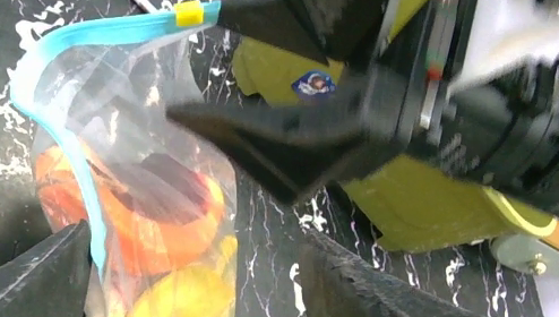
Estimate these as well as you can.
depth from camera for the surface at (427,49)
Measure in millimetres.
Approximately 177 millimetres.

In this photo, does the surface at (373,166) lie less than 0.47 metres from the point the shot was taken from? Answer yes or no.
Yes.

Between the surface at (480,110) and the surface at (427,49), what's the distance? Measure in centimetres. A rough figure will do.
About 4 centimetres, straight-line.

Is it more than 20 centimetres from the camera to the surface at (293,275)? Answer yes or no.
Yes.

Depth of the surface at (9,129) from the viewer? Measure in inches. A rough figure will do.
Estimated at 14 inches.

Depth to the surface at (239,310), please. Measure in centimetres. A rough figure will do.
Close to 44 centimetres.

